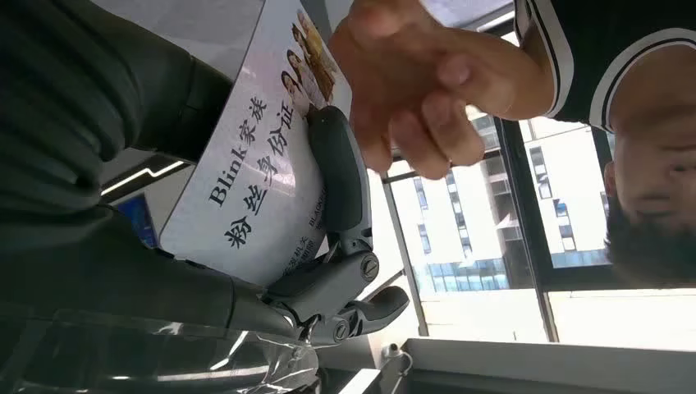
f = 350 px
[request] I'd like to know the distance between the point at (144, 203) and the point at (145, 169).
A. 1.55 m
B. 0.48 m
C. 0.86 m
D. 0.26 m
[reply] B.
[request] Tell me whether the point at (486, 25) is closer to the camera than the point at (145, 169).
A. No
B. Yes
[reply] B.
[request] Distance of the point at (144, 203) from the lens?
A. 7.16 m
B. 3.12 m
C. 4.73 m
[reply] C.
